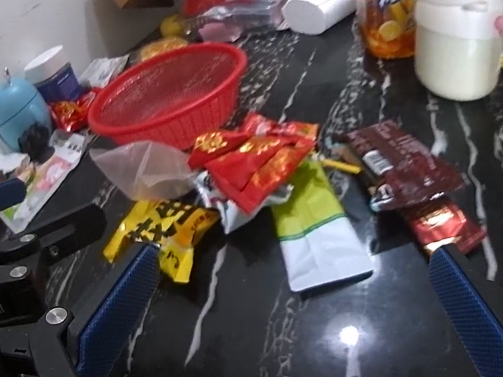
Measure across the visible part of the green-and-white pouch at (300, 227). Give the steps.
True size ≈ 4.9 cm
Edges: (276, 234), (346, 216)
Apparent size = √((346 - 276)² + (234 - 216)²) = 72 px
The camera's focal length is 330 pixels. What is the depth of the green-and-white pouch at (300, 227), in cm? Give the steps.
Distance = focal length · true size / apparent size = 330 · 4.9 / 72 = 22.5 cm
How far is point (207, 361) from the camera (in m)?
0.159
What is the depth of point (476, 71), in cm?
27.6
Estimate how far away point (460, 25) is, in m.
0.247
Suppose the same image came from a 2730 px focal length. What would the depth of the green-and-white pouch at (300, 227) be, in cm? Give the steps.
Distance = focal length · true size / apparent size = 2730 · 4.9 / 72 = 185.8 cm
